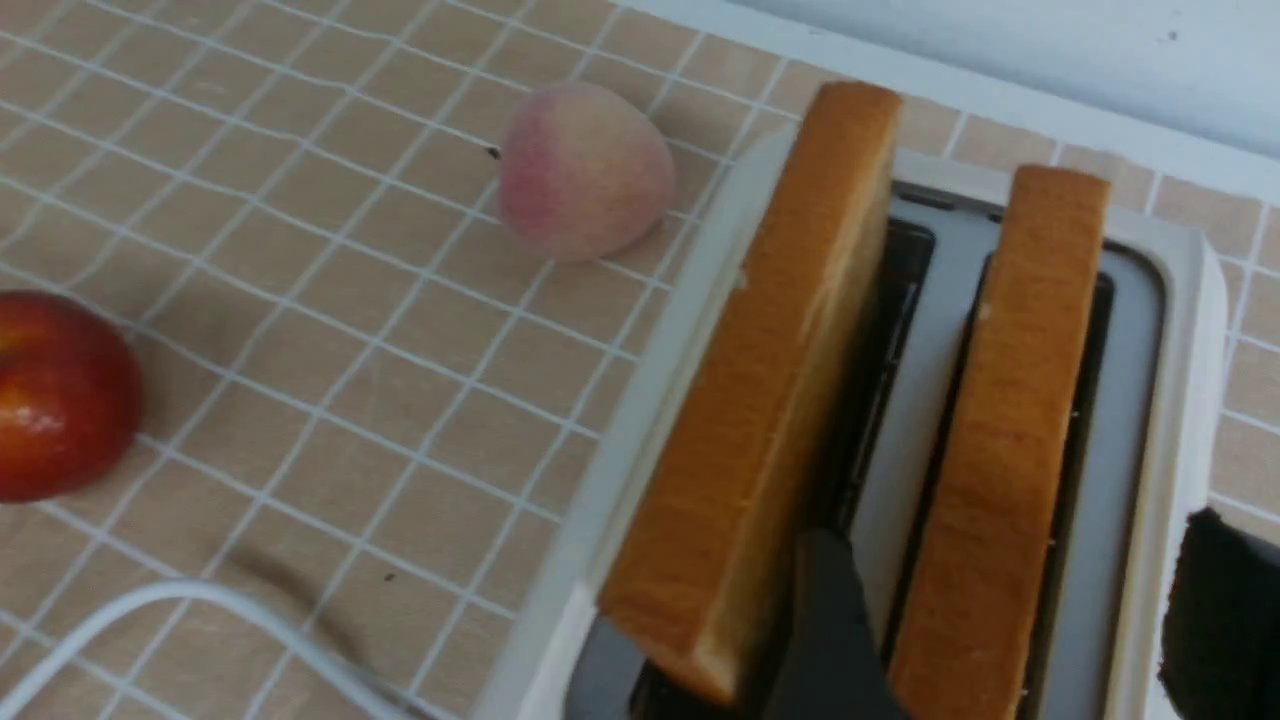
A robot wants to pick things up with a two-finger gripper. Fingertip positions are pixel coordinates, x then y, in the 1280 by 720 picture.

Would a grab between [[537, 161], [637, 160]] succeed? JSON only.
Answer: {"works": false, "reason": "too_narrow"}

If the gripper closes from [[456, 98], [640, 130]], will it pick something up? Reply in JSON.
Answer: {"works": false, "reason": "slips"}

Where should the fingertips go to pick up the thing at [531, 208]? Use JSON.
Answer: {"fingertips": [[477, 195], [686, 161]]}

